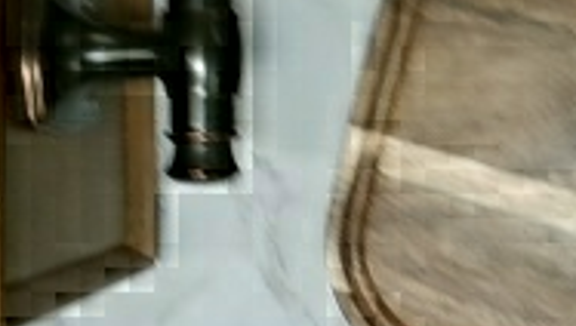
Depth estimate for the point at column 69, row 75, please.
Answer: Roughly 31.8 centimeters.
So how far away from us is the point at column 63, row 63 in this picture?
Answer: Roughly 31.5 centimeters.
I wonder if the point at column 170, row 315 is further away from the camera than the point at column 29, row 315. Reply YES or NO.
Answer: YES.
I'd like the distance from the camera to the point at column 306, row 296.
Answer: Roughly 39.7 centimeters.
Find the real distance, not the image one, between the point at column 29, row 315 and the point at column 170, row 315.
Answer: Roughly 11.0 centimeters.
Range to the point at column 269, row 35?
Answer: Roughly 39.2 centimeters.
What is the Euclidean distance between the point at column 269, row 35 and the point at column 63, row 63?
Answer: Roughly 10.1 centimeters.
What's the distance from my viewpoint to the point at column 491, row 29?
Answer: Roughly 35.8 centimeters.
